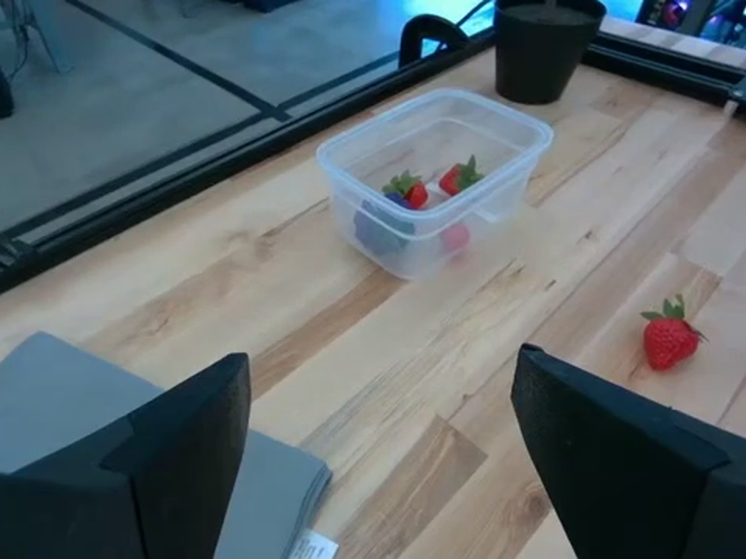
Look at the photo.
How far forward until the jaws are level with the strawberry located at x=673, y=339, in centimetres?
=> approximately 20.7 centimetres
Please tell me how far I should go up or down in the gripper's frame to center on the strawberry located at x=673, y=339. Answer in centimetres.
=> down by 9.4 centimetres
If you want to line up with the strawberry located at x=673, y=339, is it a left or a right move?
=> right
